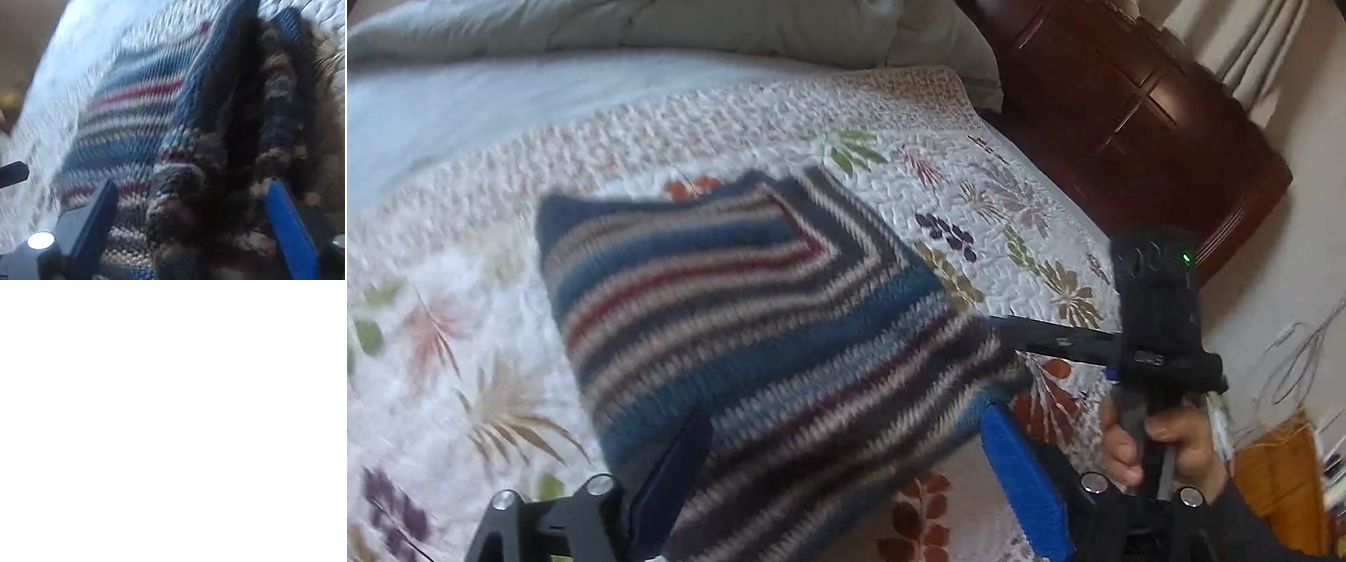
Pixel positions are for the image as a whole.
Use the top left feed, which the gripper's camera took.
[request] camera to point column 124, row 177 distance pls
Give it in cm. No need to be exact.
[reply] About 21 cm.
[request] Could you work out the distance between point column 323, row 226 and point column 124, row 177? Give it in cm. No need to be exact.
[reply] ~16 cm
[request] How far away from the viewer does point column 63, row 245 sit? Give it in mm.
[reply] It's about 84 mm away.
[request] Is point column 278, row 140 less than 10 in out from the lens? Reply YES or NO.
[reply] YES
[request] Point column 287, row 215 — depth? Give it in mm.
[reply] Close to 91 mm.
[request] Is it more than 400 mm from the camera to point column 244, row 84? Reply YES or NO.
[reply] NO
